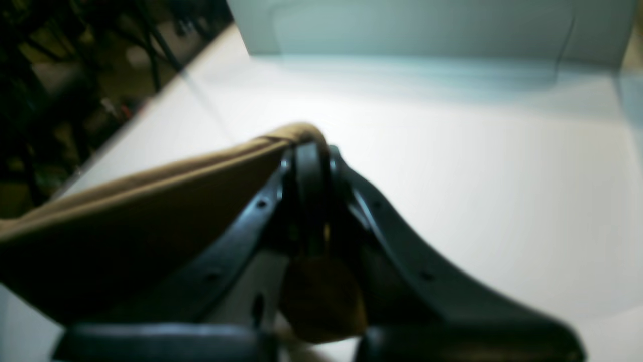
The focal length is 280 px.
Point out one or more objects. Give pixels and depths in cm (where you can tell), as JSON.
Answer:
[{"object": "t-shirt", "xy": [151, 211]}, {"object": "table", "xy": [477, 176], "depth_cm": 34.8}]

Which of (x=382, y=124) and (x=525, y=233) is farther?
(x=382, y=124)

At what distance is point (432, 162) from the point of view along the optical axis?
1.224ft

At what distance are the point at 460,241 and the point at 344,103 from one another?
29.5 centimetres

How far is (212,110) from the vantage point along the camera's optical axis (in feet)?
1.797

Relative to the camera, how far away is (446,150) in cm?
38.2

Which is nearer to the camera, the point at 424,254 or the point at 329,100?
the point at 424,254

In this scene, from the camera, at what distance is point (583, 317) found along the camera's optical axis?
24.5 centimetres

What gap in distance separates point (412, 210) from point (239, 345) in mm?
324

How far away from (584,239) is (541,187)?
6.9 centimetres

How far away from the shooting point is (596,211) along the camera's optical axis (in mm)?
296

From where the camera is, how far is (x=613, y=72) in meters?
0.415

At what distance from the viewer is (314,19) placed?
0.556m

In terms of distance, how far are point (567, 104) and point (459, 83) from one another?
5.94 inches

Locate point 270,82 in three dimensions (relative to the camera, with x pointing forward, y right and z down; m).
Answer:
(0.571, -0.108, -0.206)

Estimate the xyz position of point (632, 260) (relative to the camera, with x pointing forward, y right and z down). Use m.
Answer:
(0.264, 0.304, 0.077)

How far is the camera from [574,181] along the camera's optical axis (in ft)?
1.051

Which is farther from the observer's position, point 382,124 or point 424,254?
point 382,124
